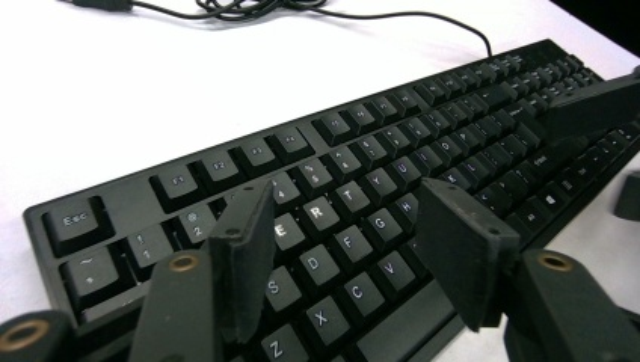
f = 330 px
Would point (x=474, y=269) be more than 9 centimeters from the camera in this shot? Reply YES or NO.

NO

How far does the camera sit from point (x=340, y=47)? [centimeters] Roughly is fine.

26 centimeters

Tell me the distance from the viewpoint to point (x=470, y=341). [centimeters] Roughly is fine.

15 centimeters

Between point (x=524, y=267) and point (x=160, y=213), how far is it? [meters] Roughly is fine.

0.12 meters

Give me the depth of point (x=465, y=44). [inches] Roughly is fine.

12 inches

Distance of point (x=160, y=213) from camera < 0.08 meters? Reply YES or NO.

NO

